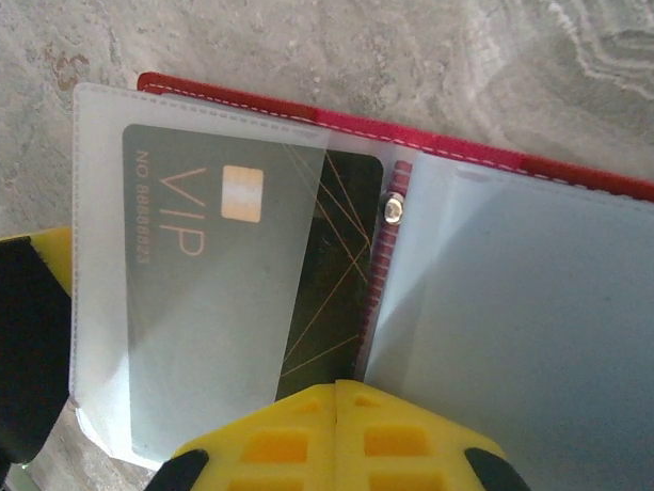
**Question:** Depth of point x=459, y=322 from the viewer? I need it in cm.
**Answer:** 8.0 cm.

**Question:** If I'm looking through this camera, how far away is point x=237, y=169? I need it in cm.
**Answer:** 8.9 cm.

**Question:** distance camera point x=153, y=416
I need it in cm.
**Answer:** 10.9 cm.

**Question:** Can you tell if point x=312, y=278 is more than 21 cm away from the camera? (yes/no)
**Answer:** No.

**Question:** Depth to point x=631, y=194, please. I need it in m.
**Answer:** 0.065 m.

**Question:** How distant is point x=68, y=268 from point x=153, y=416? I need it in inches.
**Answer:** 2.0 in.

